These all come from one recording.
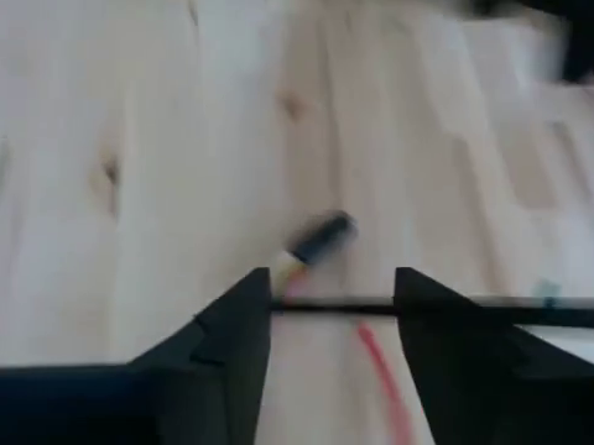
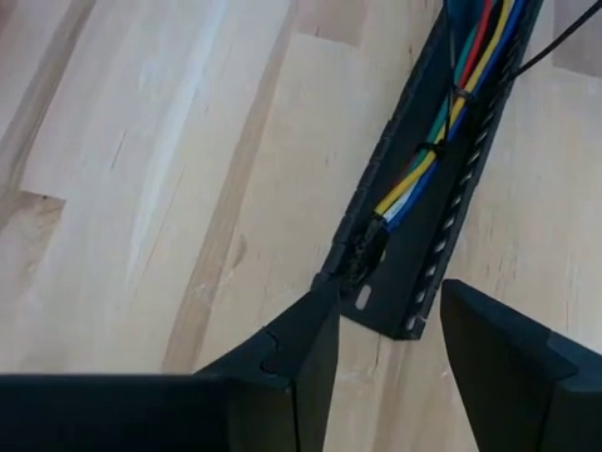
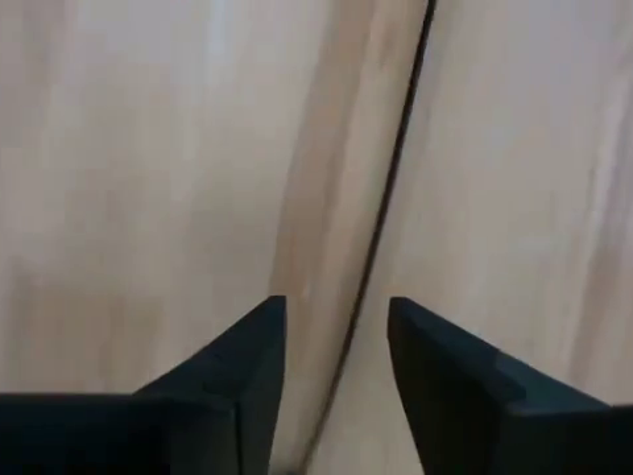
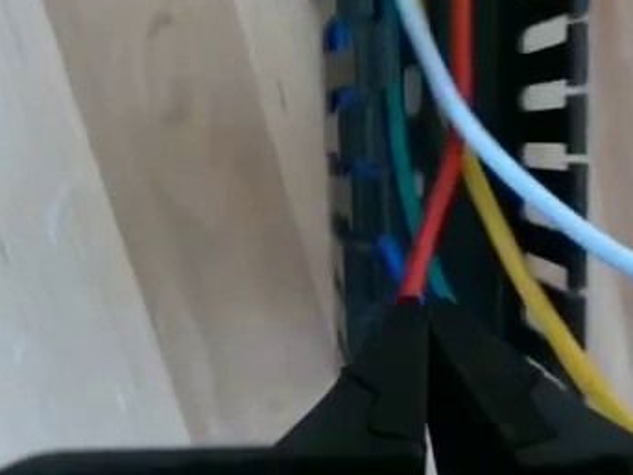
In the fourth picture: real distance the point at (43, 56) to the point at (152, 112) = 2.8 cm
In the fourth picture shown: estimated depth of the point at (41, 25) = 15.0 cm
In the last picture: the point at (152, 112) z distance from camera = 15.5 cm
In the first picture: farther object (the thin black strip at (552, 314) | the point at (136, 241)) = the thin black strip at (552, 314)
